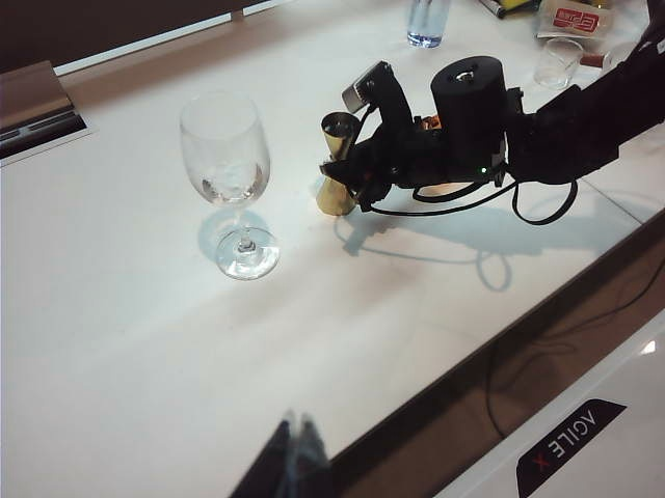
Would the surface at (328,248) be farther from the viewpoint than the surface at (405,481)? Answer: no
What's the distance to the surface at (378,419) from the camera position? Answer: ~45.6 cm
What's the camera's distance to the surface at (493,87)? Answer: ~39.9 cm
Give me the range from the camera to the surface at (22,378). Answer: ~46.5 cm
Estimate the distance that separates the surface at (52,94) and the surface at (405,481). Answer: ~85.0 cm
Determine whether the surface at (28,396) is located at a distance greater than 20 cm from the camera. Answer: yes
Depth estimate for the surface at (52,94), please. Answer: ~70.0 cm
